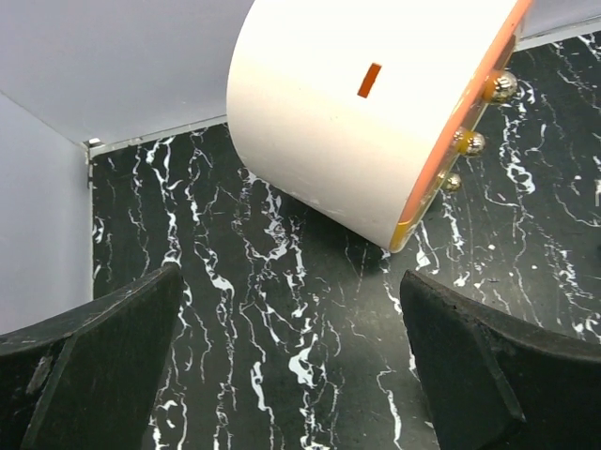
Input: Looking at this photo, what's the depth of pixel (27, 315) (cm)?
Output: 41.8 centimeters.
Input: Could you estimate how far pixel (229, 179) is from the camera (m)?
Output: 0.505 meters.
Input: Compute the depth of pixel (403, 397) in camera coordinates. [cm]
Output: 39.3 centimeters.
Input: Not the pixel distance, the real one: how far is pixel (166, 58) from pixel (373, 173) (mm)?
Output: 332 millimeters.
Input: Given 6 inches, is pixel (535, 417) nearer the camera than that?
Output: Yes.
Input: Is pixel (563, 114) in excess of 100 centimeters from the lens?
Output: No.
